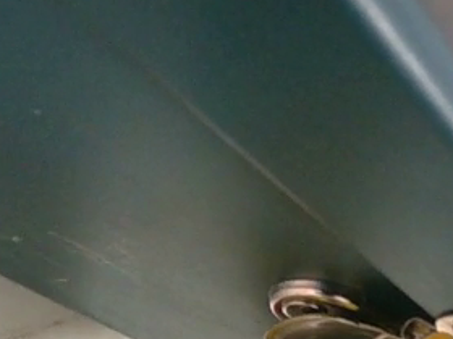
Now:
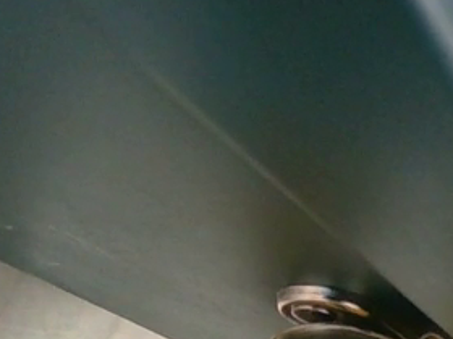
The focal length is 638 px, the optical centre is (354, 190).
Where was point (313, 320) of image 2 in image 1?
moved
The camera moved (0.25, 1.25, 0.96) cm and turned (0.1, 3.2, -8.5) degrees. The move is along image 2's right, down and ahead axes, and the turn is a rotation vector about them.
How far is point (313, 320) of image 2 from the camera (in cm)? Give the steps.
In image 1: it moved, so can't triangulate
Depth by eye ≈ 8.7 cm
